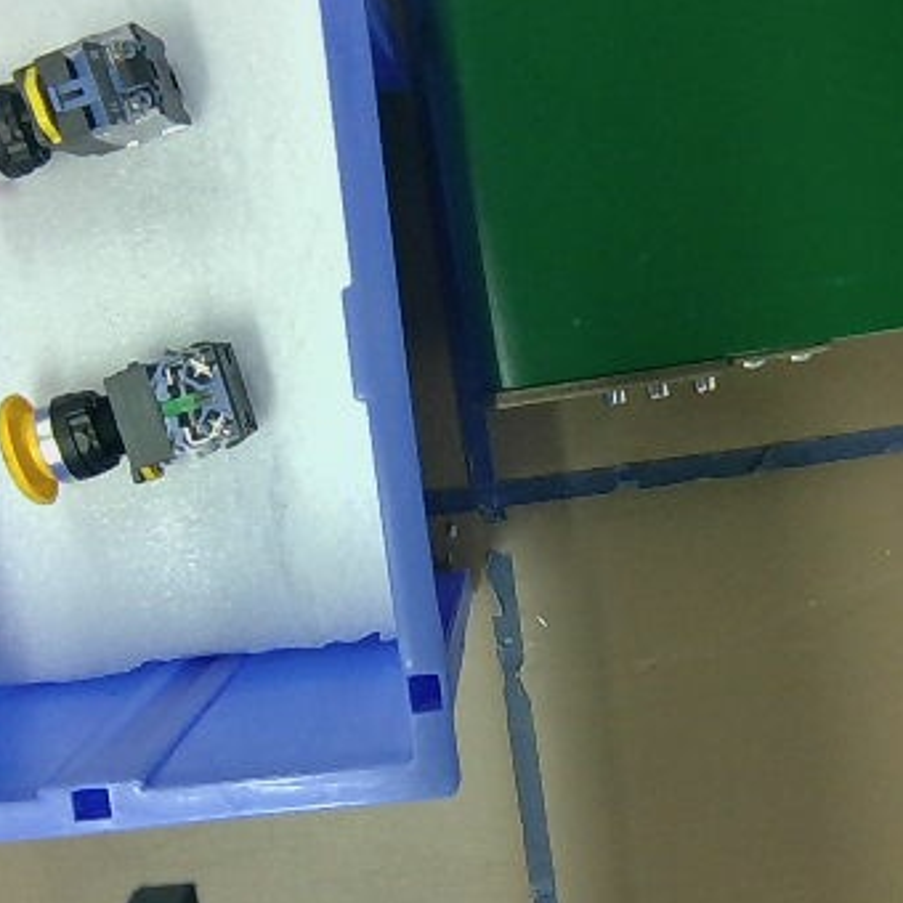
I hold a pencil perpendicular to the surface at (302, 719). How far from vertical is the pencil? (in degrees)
86 degrees
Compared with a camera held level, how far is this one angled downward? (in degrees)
82 degrees
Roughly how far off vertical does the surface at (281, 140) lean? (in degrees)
88 degrees
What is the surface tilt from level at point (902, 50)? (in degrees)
1 degree
